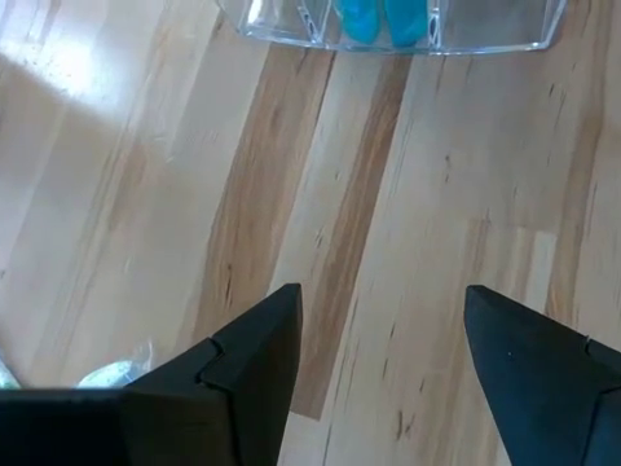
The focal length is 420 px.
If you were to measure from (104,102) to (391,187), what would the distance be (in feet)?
0.67

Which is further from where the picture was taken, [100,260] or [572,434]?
[100,260]

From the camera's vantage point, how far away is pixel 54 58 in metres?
0.31

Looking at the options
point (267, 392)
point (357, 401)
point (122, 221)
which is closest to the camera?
point (267, 392)

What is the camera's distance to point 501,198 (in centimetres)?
19.8

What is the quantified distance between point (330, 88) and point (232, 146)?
0.218 feet

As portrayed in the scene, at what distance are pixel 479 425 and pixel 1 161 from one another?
34.0 centimetres

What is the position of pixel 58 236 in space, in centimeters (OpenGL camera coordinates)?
(-15.7, -0.2, -27.3)

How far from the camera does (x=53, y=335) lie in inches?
10.09

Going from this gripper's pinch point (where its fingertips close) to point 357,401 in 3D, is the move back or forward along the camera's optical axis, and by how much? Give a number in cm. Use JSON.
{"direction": "forward", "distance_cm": 8.8}

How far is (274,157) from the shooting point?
24.0cm

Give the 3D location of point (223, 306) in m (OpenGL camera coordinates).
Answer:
(-0.046, -0.039, -0.229)

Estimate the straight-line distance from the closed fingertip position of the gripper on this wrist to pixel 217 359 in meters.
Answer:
0.05

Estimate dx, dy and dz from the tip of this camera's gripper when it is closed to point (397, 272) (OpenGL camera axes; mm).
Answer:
(25, 0, -97)

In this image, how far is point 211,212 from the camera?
0.801ft

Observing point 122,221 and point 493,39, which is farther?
point 122,221

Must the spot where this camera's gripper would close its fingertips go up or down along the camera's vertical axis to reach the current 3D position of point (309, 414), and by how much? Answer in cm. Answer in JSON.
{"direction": "down", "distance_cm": 6.8}

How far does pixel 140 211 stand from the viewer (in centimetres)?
25.9

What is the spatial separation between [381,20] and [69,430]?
0.784 ft

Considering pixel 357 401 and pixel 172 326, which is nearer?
pixel 357 401

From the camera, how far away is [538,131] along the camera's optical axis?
0.654 ft

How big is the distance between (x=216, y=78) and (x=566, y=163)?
20.5 cm

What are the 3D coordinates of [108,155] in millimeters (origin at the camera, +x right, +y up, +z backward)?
(-128, 49, -276)

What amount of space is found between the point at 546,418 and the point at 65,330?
0.26 meters

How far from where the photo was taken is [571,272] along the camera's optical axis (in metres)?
0.18

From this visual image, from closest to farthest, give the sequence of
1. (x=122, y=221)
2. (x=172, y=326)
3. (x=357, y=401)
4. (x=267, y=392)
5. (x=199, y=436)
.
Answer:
(x=199, y=436), (x=267, y=392), (x=357, y=401), (x=172, y=326), (x=122, y=221)

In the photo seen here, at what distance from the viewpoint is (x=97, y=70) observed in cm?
29.7
